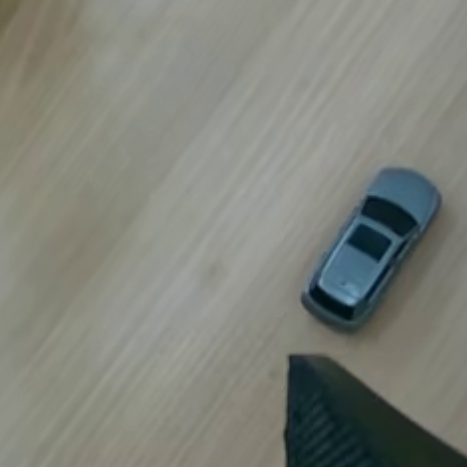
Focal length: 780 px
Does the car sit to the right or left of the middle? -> right
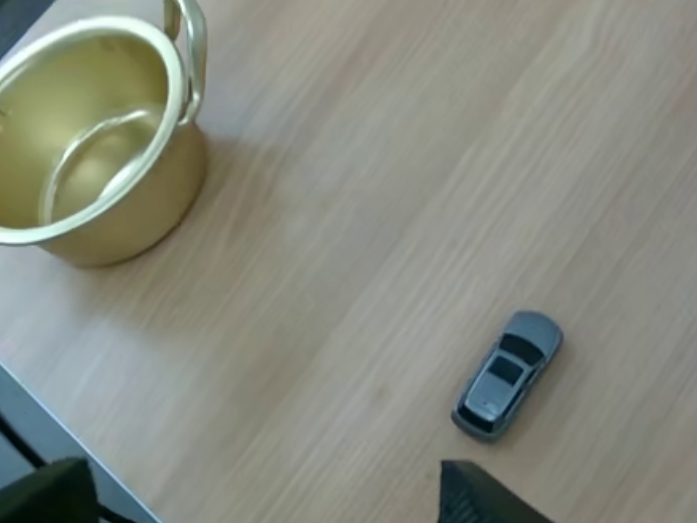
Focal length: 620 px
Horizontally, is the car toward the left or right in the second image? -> right
